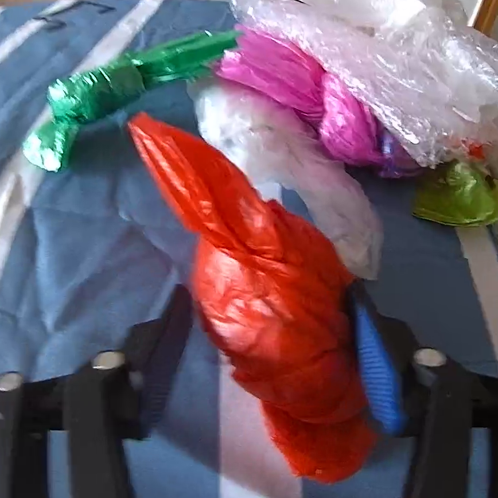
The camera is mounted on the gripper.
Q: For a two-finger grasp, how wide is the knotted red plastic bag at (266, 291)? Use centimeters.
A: 4.9 centimeters.
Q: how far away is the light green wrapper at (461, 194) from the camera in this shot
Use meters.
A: 0.184 meters.
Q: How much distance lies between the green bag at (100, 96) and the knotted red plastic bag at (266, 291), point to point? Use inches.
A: 5.4 inches.
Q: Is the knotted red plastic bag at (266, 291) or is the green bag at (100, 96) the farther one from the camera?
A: The green bag.
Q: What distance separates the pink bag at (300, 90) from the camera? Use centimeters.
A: 18.1 centimeters.
